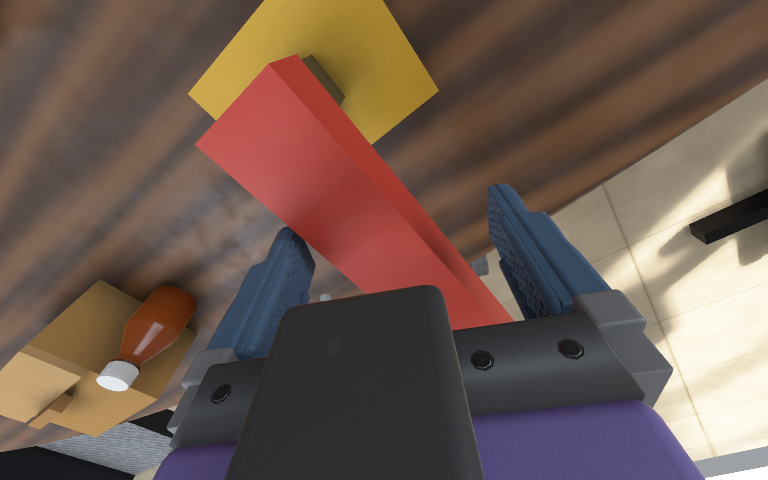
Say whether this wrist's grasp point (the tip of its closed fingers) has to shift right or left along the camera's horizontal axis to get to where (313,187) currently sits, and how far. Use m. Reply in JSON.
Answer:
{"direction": "left", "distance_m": 0.035}

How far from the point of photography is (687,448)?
2.374 metres

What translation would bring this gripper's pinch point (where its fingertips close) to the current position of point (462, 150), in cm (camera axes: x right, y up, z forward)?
(6.5, 7.4, 11.3)

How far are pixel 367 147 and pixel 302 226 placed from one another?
0.050 meters

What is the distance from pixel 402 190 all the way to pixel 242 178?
7.7 cm

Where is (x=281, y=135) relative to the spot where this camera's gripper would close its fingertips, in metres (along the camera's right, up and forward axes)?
(-0.044, 0.034, -0.042)

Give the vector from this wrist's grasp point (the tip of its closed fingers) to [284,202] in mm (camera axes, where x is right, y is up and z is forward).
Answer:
(-48, 11, -26)

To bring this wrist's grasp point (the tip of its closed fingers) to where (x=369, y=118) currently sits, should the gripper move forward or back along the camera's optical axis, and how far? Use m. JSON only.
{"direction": "forward", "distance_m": 0.050}

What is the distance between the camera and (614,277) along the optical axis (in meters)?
1.347

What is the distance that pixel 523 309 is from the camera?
0.368ft

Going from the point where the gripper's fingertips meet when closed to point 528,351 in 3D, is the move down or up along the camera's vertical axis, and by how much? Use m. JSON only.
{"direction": "down", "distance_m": 0.029}

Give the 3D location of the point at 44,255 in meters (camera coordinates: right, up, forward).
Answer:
(-0.381, -0.017, 0.342)

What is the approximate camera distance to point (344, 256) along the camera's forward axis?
15.0 cm

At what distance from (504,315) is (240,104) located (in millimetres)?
199

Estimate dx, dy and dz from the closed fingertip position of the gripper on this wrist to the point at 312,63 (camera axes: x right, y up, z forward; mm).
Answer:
(-46, 96, 17)

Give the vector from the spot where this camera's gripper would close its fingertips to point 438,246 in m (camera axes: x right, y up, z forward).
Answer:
(0.024, -0.009, 0.004)

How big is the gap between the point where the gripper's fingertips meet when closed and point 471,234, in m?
0.187

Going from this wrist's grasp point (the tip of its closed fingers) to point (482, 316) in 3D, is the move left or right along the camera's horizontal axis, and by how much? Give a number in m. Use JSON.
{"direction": "right", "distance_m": 0.051}

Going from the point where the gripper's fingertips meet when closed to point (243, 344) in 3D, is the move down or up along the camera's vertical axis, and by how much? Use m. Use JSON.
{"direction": "down", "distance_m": 0.039}

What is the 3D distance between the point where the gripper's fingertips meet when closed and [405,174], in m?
0.138
